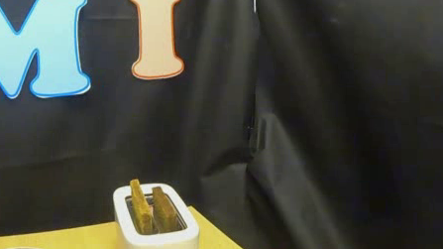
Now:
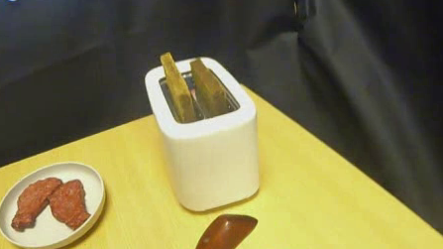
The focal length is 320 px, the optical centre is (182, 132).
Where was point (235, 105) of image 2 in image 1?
[183, 226]
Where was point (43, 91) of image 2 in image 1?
[20, 183]
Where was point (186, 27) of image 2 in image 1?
[152, 150]
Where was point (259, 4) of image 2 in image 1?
[216, 133]
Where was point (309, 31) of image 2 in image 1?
[257, 163]
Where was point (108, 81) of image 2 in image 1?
[78, 188]
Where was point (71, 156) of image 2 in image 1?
[39, 244]
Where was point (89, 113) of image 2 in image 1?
[55, 210]
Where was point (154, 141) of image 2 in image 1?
[113, 243]
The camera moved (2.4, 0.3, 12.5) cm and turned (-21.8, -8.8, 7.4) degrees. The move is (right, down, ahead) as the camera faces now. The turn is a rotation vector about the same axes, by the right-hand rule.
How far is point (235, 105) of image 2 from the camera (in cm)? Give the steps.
In image 1: (183, 226)
Lens distortion: too large to triangulate
Estimated depth ~ 39.4 cm
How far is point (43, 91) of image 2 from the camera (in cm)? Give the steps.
In image 1: (20, 183)
Lens distortion: too large to triangulate
Estimated depth ~ 67.1 cm
